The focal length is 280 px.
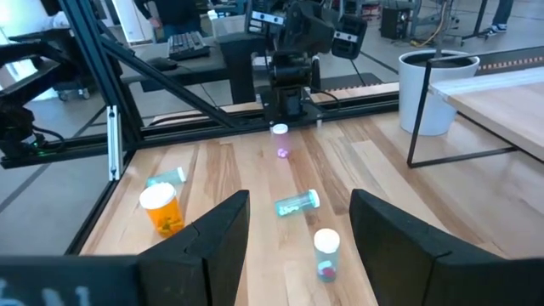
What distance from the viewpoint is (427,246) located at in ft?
0.20

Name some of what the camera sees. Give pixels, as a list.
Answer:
- clear bottle (325,252)

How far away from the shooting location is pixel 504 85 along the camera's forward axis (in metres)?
0.36

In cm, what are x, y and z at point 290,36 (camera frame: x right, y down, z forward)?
(2.1, -16.9, 38.9)

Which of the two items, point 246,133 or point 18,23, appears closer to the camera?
point 246,133

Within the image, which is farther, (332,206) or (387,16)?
(387,16)

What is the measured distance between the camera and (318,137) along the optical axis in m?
0.59

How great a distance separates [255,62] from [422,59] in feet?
1.87

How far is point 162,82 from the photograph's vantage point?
552 millimetres

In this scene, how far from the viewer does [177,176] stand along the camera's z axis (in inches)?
19.22

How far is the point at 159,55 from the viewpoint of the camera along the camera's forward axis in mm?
1024

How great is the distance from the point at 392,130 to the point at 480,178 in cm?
19.1

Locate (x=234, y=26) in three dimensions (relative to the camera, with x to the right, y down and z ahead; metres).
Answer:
(-0.150, -0.466, 0.995)

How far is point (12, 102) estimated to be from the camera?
0.56 metres

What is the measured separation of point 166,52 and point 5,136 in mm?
639

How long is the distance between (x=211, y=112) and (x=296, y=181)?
0.26 meters

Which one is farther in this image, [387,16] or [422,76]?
[387,16]

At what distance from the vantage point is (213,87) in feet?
3.29
